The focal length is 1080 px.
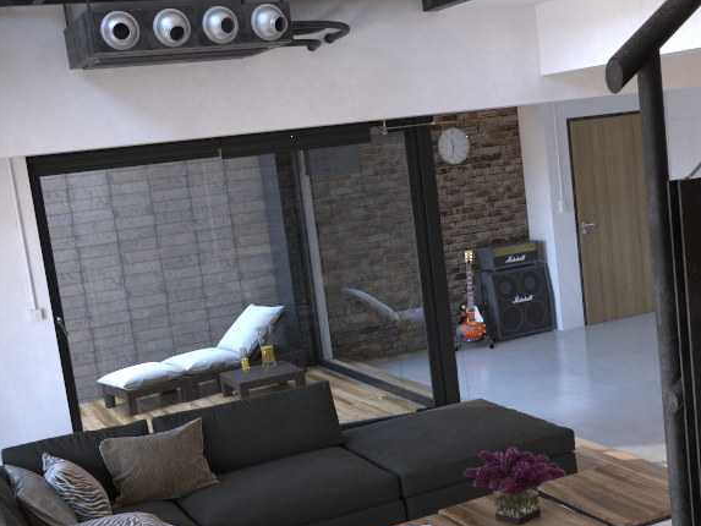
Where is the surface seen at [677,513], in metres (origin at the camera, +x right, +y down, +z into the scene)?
(0.35, 0.27, 1.14)

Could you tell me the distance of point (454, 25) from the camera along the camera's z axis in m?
6.78

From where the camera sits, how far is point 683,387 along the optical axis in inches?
43.3

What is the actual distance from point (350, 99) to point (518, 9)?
51.7 inches

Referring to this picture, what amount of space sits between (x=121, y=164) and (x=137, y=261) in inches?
35.9

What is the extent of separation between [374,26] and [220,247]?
179 cm

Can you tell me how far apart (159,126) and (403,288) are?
2.12 m

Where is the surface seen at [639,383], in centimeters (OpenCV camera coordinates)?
(229, 95, 842)

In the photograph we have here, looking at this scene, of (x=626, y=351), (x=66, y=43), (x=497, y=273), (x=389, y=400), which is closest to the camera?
(x=66, y=43)

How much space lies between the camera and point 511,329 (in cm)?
1082

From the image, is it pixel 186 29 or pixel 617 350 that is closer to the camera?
pixel 186 29

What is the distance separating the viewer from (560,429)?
553cm

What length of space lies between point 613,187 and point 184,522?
7.39m

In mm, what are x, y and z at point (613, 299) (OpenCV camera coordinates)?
(2747, 374, 11152)

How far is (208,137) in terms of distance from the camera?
6.64m

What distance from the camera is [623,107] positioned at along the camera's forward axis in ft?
36.3

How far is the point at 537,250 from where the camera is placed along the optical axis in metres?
10.9

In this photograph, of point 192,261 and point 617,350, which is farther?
point 617,350

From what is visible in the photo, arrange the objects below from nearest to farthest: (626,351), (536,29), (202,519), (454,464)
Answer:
(202,519), (454,464), (536,29), (626,351)

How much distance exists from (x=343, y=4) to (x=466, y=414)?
2.51 metres

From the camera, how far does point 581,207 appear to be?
10.9m

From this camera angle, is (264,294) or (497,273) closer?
(264,294)

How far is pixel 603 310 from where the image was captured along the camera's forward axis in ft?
36.5
